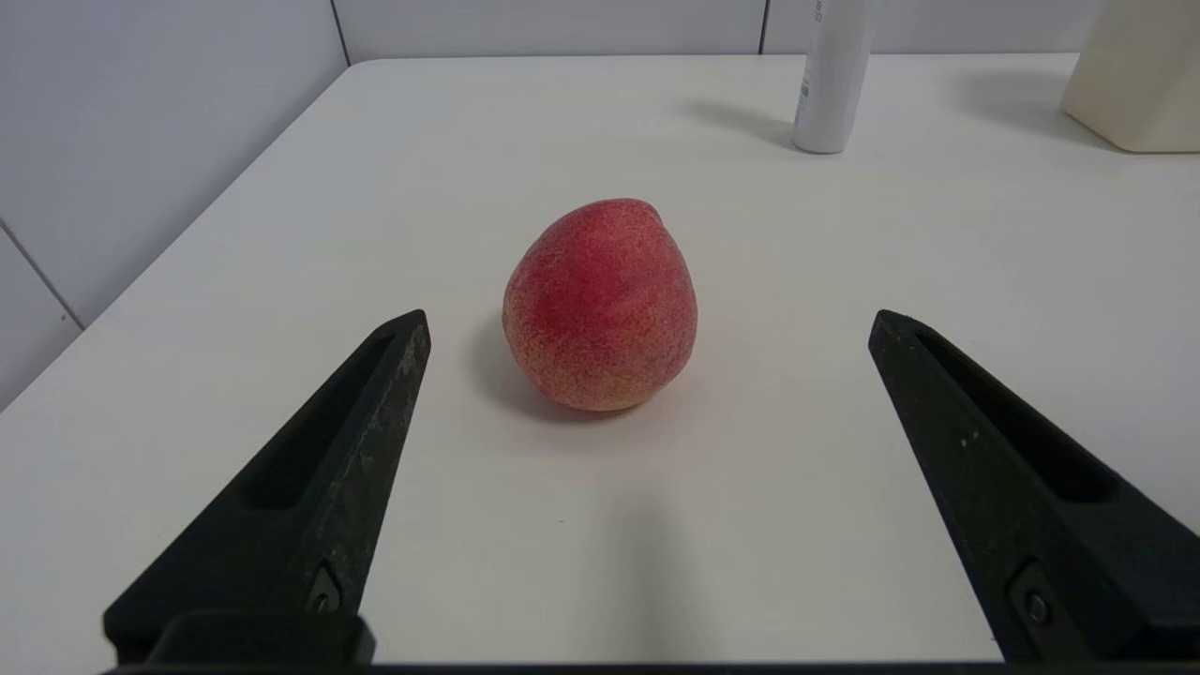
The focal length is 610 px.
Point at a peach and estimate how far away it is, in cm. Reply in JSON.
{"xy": [600, 306], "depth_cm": 19.7}
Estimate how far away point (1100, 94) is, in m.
0.424
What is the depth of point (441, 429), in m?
0.235
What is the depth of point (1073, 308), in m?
0.283
